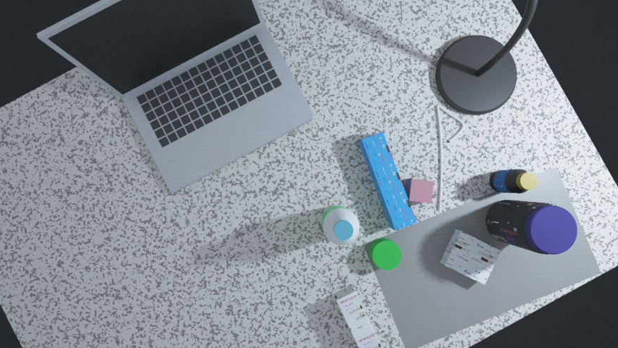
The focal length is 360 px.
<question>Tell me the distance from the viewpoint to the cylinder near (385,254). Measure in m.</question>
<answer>Around 0.669 m</answer>
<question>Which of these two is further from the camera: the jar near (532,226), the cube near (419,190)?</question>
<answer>The cube</answer>
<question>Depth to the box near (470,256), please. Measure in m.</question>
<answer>Around 0.676 m</answer>
